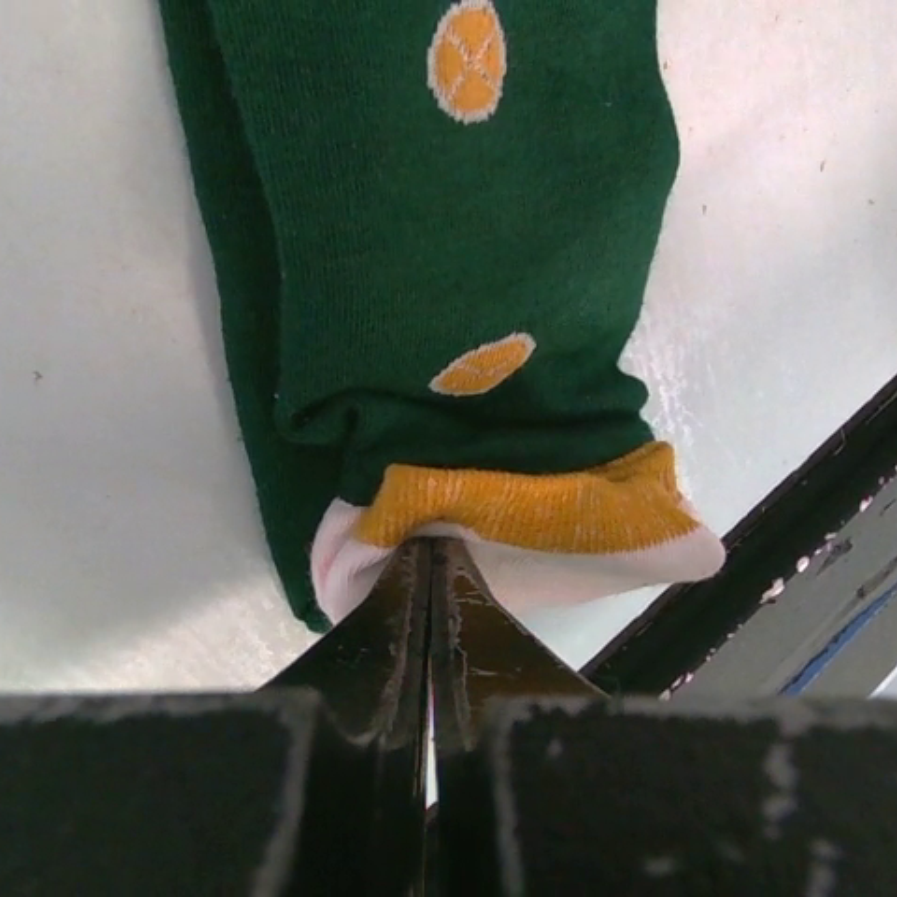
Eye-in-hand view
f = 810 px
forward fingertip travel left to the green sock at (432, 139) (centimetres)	2.7
